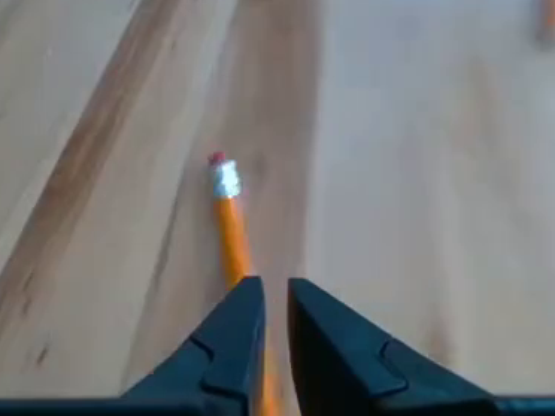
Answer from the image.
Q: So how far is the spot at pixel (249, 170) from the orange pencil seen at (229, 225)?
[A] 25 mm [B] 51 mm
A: A
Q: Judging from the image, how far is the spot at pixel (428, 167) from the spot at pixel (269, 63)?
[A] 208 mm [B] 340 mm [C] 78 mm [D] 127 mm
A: C
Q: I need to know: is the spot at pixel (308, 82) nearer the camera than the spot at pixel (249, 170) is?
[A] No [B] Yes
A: A
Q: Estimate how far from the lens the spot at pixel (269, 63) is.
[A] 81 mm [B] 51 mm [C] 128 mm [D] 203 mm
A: D
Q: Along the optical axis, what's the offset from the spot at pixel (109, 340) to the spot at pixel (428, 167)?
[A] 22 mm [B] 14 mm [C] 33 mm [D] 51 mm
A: D
